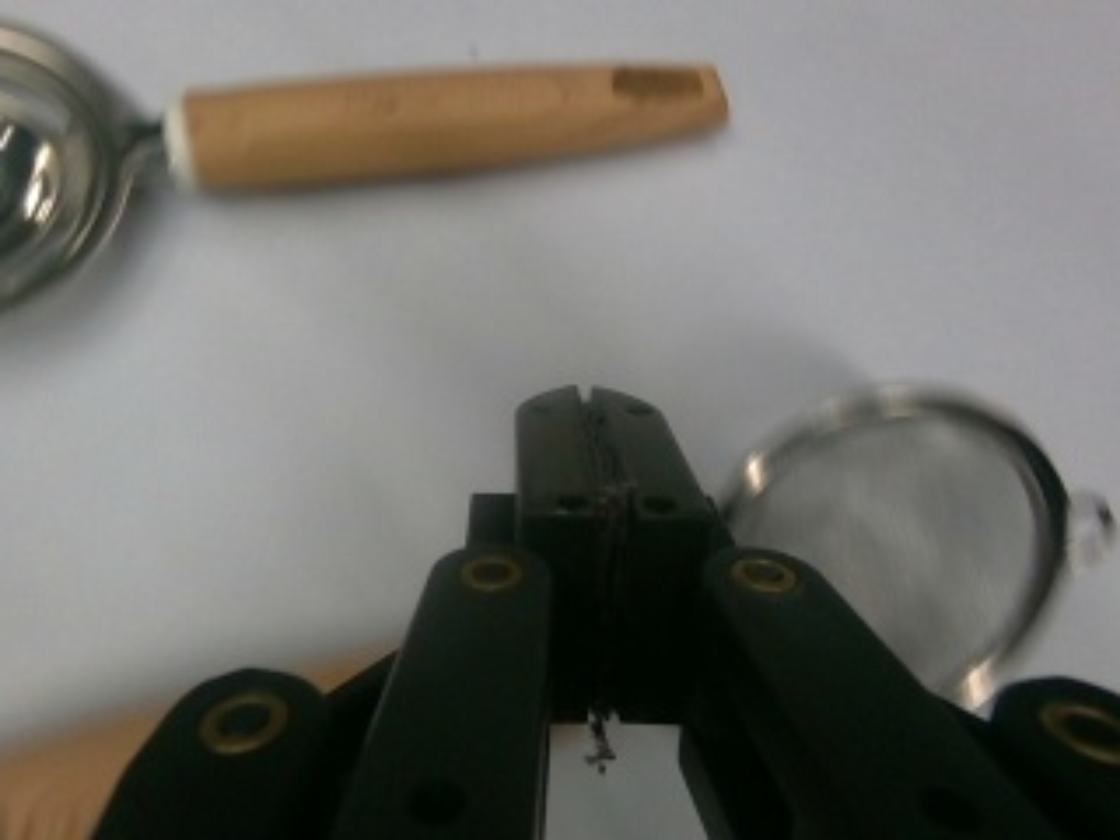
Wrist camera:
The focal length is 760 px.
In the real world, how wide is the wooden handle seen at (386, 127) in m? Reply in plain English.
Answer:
Probably around 0.019 meters.
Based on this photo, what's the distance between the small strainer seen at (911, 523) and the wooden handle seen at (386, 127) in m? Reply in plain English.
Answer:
Somewhere around 0.139 meters.
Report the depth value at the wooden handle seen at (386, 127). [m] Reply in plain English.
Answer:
It's 0.156 meters away.
